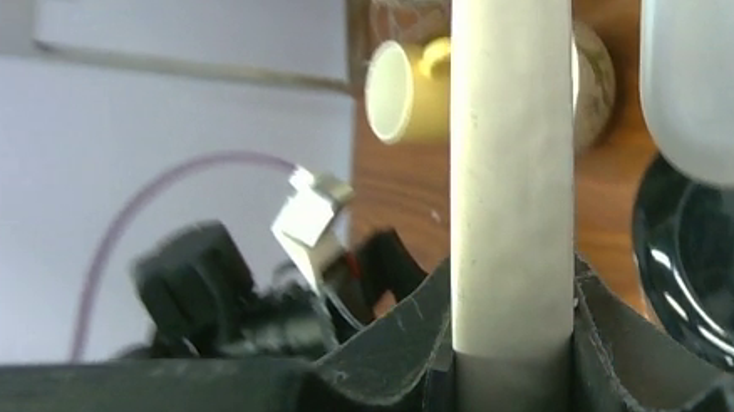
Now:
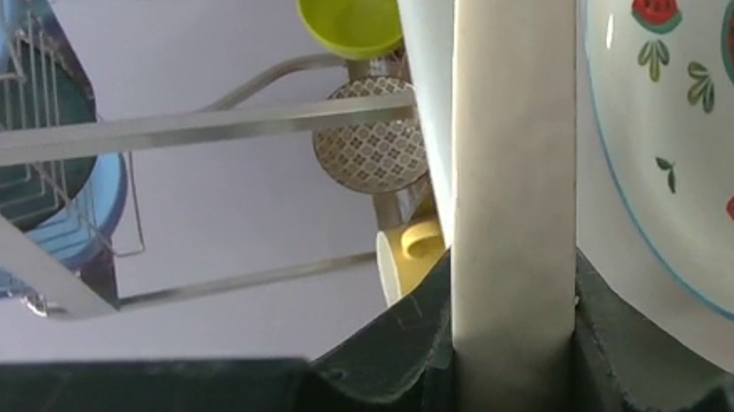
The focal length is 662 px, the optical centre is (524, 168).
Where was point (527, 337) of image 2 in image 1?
moved
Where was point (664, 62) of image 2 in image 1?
out of view
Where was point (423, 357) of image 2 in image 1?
on the gripper
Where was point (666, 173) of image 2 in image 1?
out of view
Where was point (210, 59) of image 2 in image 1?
out of view
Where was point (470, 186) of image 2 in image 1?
moved
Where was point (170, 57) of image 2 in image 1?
out of view
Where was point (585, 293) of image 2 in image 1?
on the gripper
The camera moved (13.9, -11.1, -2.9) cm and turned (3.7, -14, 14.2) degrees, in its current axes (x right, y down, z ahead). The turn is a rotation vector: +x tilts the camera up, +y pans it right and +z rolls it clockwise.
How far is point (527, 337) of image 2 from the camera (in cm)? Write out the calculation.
Match in image 1: it moved, so can't triangulate
Estimated depth ≈ 9.2 cm
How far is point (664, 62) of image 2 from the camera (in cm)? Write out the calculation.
Match in image 1: out of view, so can't triangulate
Estimated depth ≈ 27.6 cm
